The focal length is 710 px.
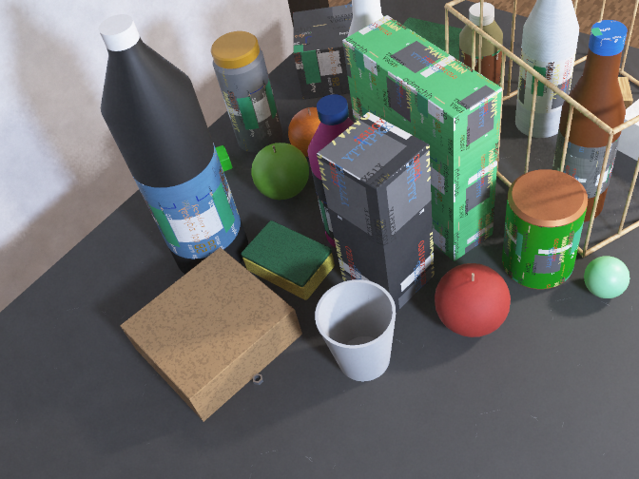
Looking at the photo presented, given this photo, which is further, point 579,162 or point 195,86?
point 195,86

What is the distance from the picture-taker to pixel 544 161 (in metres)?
0.855

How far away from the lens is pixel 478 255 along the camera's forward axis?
783 millimetres

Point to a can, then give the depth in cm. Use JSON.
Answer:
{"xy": [543, 228], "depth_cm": 66.4}

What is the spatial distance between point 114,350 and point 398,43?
44.0 centimetres

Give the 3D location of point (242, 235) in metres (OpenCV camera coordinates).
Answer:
(-0.088, -0.005, 0.818)

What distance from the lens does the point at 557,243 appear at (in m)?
0.680

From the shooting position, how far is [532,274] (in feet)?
2.369

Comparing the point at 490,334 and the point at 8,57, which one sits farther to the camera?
the point at 8,57

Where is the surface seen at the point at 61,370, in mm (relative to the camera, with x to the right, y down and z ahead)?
(-278, 141, 768)

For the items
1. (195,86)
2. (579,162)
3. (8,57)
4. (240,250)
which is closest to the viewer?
(579,162)

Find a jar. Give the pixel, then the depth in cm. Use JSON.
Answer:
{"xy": [246, 90], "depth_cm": 85.1}

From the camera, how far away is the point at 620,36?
0.624 metres

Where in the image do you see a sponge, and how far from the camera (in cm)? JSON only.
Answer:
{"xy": [288, 259], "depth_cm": 77.7}

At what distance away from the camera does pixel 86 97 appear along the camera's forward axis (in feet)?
3.582

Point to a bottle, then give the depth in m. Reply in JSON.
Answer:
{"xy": [167, 147], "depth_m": 0.661}

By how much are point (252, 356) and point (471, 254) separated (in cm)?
26.6

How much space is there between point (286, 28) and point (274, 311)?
84.1 cm

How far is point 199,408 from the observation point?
686 mm

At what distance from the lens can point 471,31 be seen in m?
0.871

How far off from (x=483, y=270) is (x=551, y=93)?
26.4 centimetres
